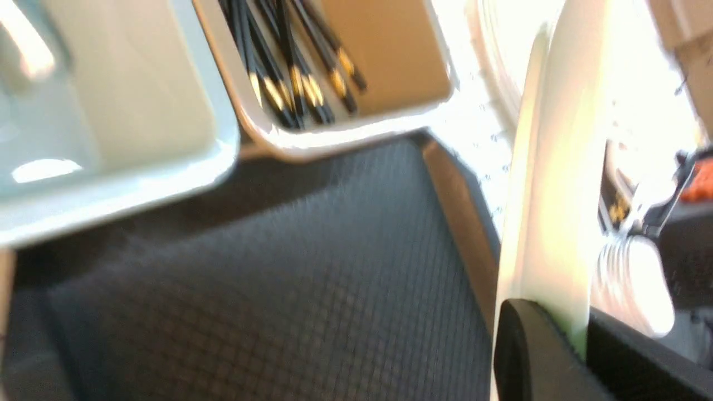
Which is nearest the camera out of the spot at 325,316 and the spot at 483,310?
the spot at 325,316

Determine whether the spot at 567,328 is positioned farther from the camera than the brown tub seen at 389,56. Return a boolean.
false

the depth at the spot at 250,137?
10.4 in

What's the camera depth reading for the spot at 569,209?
4.0 in

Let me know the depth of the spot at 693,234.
33.6 in

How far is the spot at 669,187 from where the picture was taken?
43.1 in

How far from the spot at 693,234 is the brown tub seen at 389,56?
28.1 in

